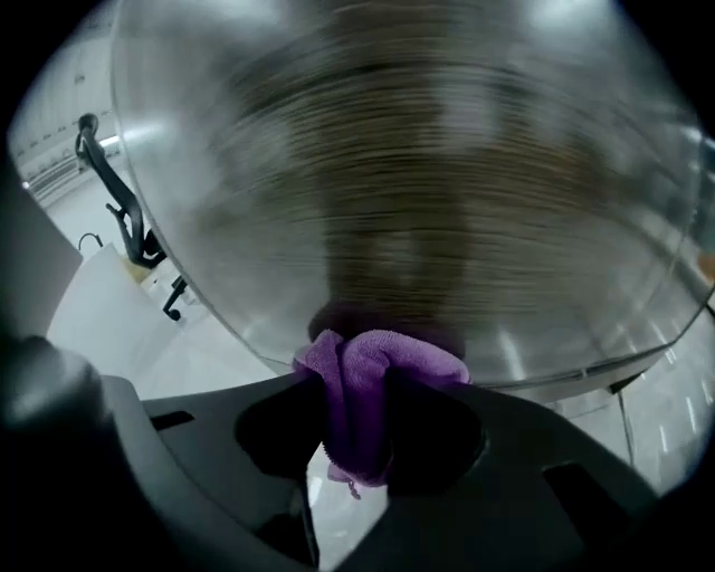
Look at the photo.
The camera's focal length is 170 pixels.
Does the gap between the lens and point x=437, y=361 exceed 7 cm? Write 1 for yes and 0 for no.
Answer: 1
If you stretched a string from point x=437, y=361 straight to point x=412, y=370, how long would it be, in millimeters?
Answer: 16 mm
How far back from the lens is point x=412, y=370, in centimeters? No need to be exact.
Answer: 9 cm
